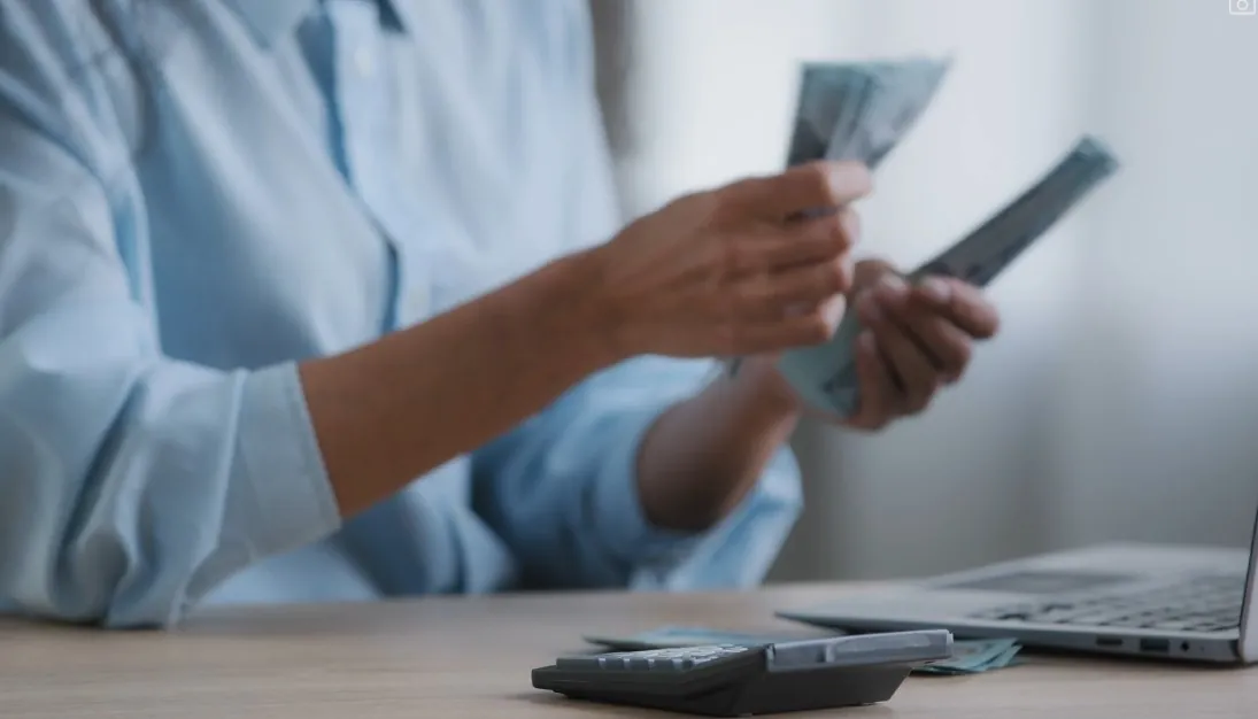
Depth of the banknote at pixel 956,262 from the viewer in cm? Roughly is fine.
The banknote at pixel 956,262 is at a depth of 96 cm.

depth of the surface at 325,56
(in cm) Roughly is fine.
In this image, the depth of the surface at 325,56 is roughly 107 cm.

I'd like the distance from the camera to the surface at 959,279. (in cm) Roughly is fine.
The distance from the camera to the surface at 959,279 is 97 cm.

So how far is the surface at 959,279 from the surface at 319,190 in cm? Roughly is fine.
Going straight from the surface at 959,279 to the surface at 319,190 covers 29 cm.

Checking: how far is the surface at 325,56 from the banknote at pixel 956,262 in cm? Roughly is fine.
The estimated distance from the banknote at pixel 956,262 to the surface at 325,56 is 32 cm.

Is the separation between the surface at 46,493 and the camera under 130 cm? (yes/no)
yes

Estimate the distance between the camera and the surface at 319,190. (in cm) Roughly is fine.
The distance from the camera to the surface at 319,190 is 103 cm.

